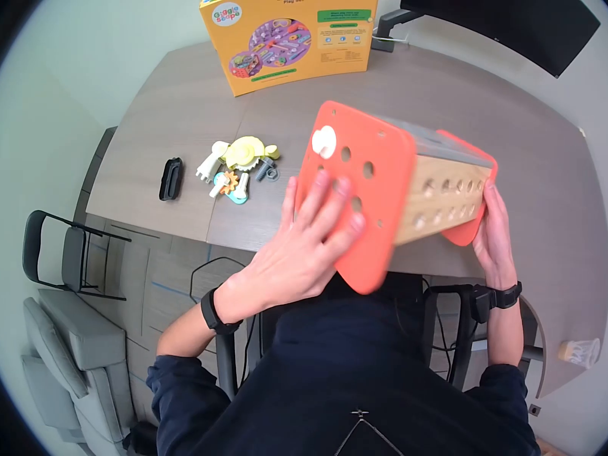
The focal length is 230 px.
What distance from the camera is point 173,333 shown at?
0.943 ft

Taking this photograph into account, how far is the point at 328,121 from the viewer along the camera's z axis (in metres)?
0.230

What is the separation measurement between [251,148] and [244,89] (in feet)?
0.754

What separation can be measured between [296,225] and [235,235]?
0.263m

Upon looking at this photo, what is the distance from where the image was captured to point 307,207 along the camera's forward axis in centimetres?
24.8

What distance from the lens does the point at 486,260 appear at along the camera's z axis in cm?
28.3

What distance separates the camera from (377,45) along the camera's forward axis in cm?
59.5

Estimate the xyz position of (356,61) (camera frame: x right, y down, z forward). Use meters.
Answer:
(0.138, -0.467, 0.520)

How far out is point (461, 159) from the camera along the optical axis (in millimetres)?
212

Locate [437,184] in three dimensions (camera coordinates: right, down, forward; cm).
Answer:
(12.9, -4.2, 19.7)

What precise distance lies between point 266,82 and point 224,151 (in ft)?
0.809

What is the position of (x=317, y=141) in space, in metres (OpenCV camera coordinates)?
(0.014, -0.092, 0.237)

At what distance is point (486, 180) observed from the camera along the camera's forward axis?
260mm

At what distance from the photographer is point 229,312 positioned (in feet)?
0.908

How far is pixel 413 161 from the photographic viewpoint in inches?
6.18

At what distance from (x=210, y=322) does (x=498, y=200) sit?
0.448 meters

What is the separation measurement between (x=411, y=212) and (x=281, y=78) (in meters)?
0.555
